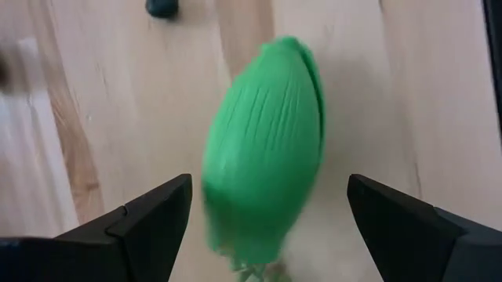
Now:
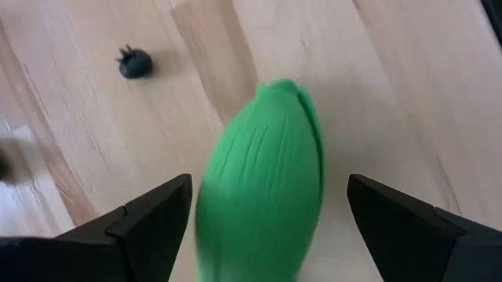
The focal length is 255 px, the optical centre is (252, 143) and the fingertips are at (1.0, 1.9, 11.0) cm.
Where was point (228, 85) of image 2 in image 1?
[245, 46]
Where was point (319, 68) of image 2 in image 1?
[334, 50]
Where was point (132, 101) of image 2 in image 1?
[148, 40]
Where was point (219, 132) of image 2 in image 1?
[225, 90]
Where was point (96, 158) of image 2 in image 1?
[99, 87]
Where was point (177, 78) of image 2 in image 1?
[198, 29]
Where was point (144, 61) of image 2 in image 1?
[171, 1]
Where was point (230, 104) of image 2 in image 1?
[242, 64]
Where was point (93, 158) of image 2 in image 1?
[96, 86]
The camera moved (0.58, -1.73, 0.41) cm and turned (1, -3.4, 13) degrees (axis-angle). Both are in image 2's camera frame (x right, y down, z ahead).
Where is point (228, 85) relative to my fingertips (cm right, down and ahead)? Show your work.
Match in image 1: (245, 46)
Lens distortion: small
With the camera's turn undone = (245, 46) rotated by (-1, 3.4, -13) degrees = (239, 54)
Disparity in y = 54 - 85 = -31 px
Pixels from centre = 54 - 143 = -89 px
Depth = (focal length · move down - pixels from centre · move ahead) / disparity = (255 · (-1.73) - (-89) · 0.41) / (-31) = (-441.15 - (-36.49)) / (-31) = -404.66 / (-31) = 13.1 cm
Right of the camera = (x - centre x) · depth / focal length = (228 - 252) · 13.1 / 255 = -1.2 cm
Down from the camera = (y - centre y) · depth / focal length = (85 - 143) · 13.1 / 255 = -3.0 cm
Offset = (right, down, depth) - fingertips = (-1.2, -3.0, 13.1) - (1.0, 1.9, 11.0) = (-2.2, -4.9, 2.1) cm
Between the fingers? no
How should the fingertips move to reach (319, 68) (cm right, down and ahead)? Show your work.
Match in image 1: (334, 50)
Lens distortion: small
With the camera's turn undone = (334, 50) rotated by (-1, 3.4, -13) degrees = (327, 35)
Disparity in y = 35 - 68 = -33 px
Pixels from centre = 35 - 143 = -108 px
Depth = (focal length · move down - pixels from centre · move ahead) / disparity = (255 · (-1.73) - (-108) · 0.41) / (-33) = (-441.15 - (-44.28)) / (-33) = -396.87 / (-33) = 12.0 cm
Right of the camera = (x - centre x) · depth / focal length = (319 - 252) · 12.0 / 255 = 3.2 cm
Down from the camera = (y - centre y) · depth / focal length = (68 - 143) · 12.0 / 255 = -3.5 cm
Offset = (right, down, depth) - fingertips = (3.2, -3.5, 12.0) - (1.0, 1.9, 11.0) = (2.2, -5.4, 1.0) cm
Between the fingers? no
